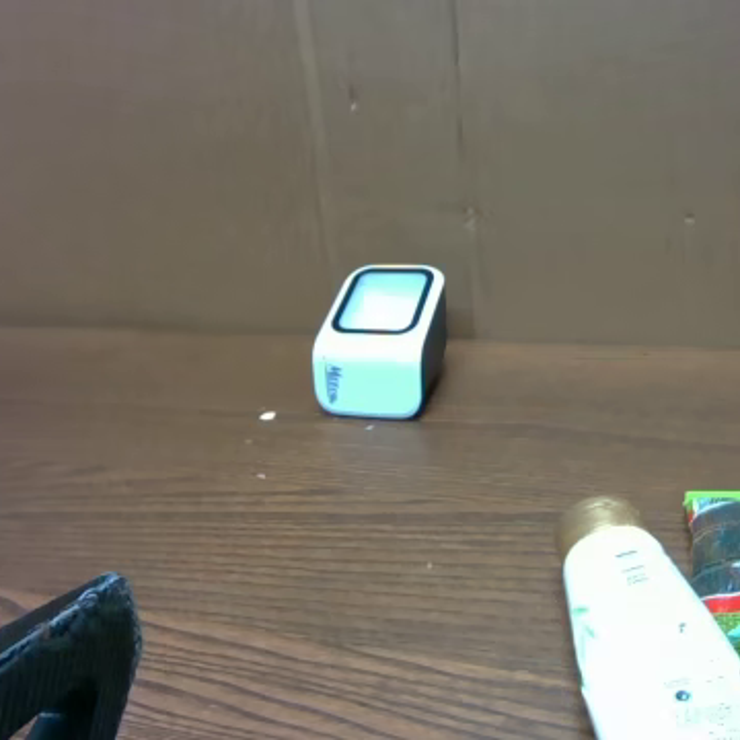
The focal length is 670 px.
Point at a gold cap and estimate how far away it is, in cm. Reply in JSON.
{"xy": [597, 512], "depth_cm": 33.6}
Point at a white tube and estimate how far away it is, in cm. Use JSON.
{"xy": [664, 681], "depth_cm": 25.4}
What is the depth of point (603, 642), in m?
0.278
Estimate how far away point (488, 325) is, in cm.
66.6
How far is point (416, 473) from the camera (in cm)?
46.1
